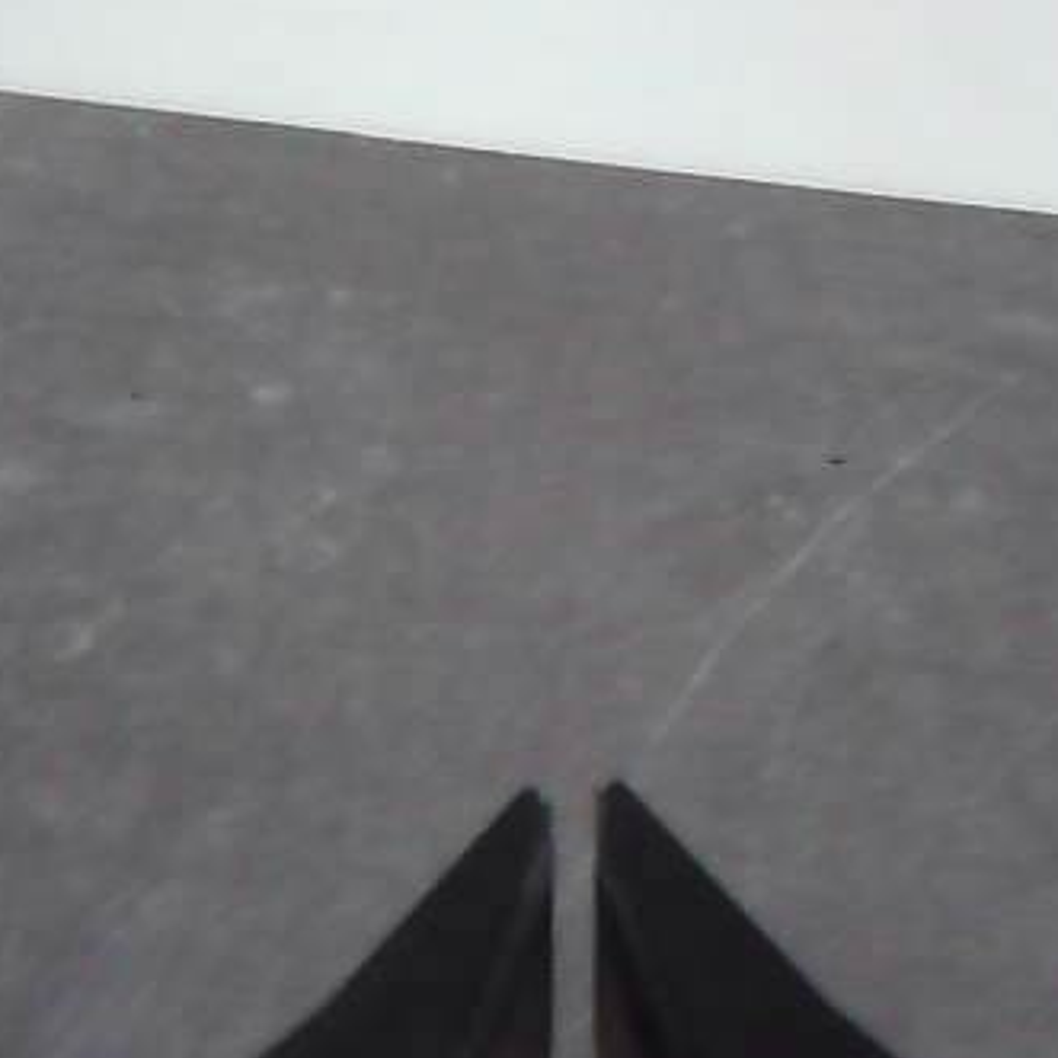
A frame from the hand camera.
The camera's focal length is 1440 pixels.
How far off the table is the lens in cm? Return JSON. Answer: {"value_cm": 22.1}
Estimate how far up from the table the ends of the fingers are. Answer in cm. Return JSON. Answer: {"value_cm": 13.4}
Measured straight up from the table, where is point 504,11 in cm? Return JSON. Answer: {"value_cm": 6.7}
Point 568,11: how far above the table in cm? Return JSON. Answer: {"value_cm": 7.1}
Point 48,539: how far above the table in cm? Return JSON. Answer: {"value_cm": 0.0}
